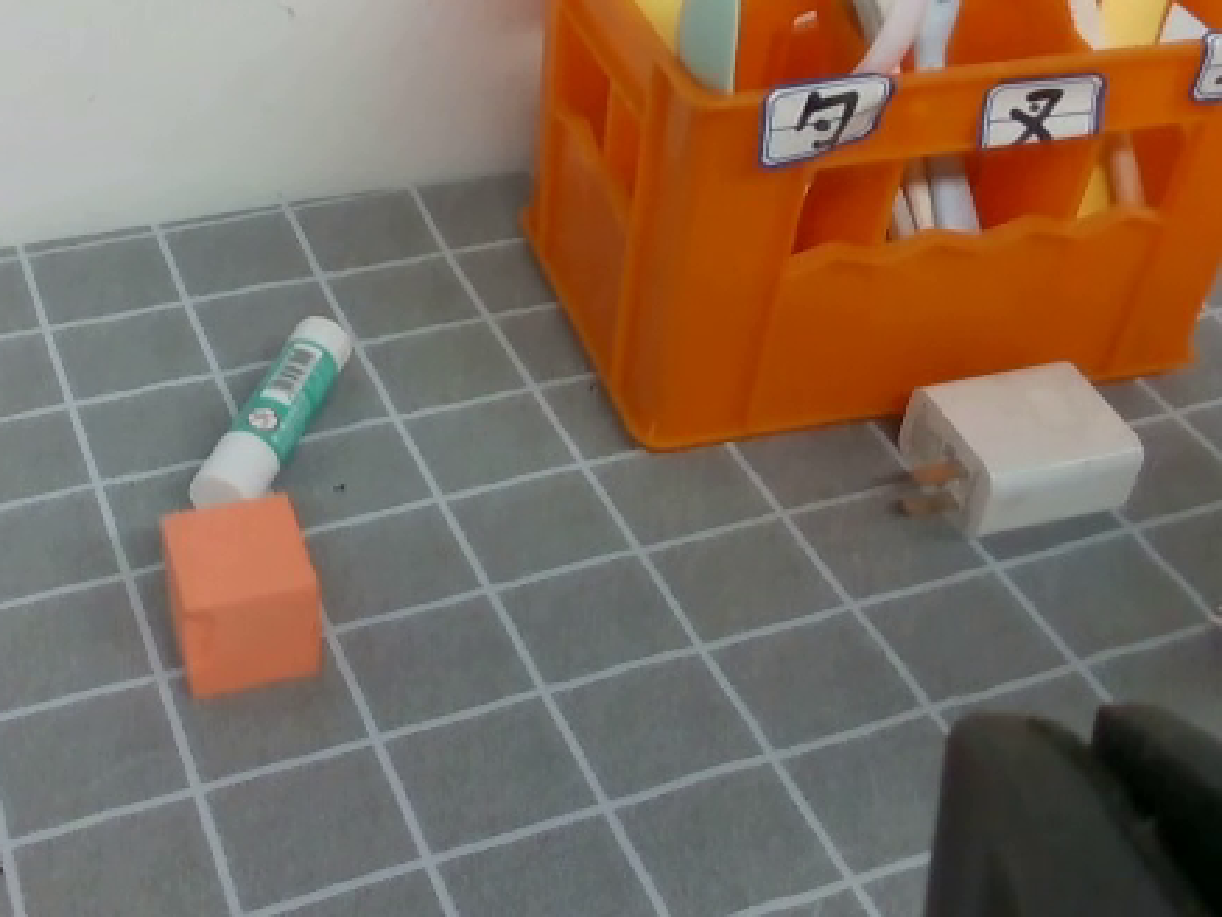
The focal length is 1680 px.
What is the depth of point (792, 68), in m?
0.54
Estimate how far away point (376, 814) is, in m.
0.44
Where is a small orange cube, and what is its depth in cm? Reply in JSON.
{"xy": [244, 596], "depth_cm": 44.8}
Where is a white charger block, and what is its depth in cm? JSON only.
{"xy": [1033, 440], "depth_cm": 51.6}
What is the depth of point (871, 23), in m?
0.50
